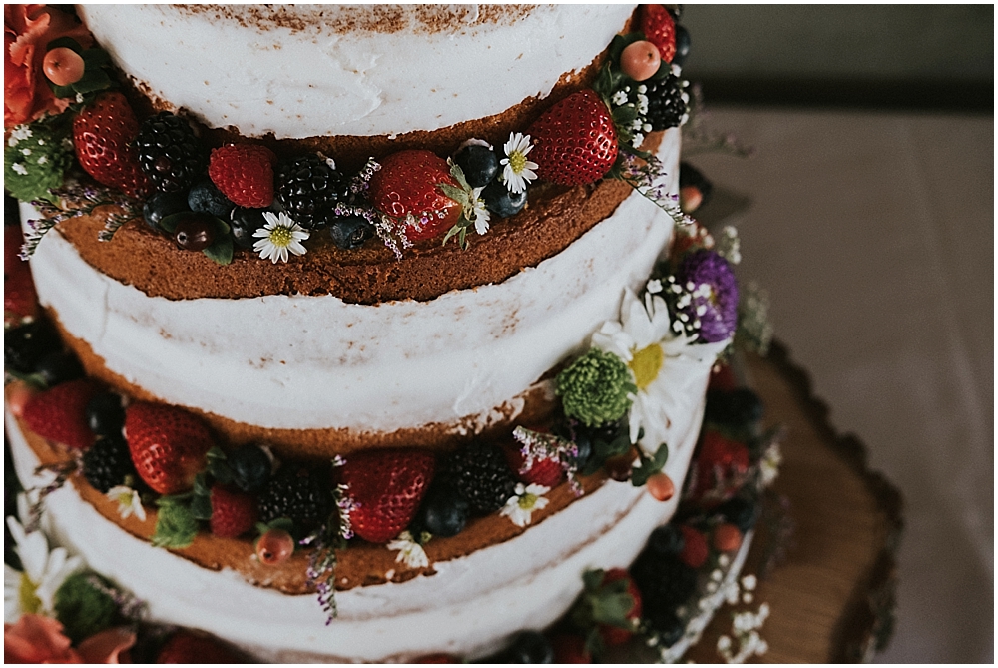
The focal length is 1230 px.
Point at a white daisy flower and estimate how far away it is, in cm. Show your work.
Pixel: (656, 363)
Opposite edges: (630, 290), (670, 441)
Apparent size = sqrt((670 - 630)**2 + (441 - 290)**2) = 156 px
True size ~ 5.6 cm
Distance = focal length * true size / apparent size = 1230 * 5.6 / 156 = 44.2 cm
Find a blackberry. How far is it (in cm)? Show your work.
Pixel: (170, 152)
Opposite edges: (152, 116), (187, 188)
Apparent size = sqrt((187 - 152)**2 + (188 - 116)**2) = 80 px
True size ~ 2.3 cm
Distance = focal length * true size / apparent size = 1230 * 2.3 / 80 = 35.4 cm
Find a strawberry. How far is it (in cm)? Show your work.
Pixel: (110, 144)
Opposite edges: (95, 100), (131, 196)
Apparent size = sqrt((131 - 95)**2 + (196 - 100)**2) = 103 px
True size ~ 3.1 cm
Distance = focal length * true size / apparent size = 1230 * 3.1 / 103 = 37.0 cm
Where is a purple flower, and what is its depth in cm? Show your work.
Pixel: (710, 295)
Opposite edges: (700, 250), (721, 339)
Apparent size = sqrt((721 - 700)**2 + (339 - 250)**2) = 91 px
True size ~ 3.4 cm
Distance = focal length * true size / apparent size = 1230 * 3.4 / 91 = 46.0 cm
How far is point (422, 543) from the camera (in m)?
0.42
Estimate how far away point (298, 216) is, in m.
0.36
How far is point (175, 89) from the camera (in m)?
0.36
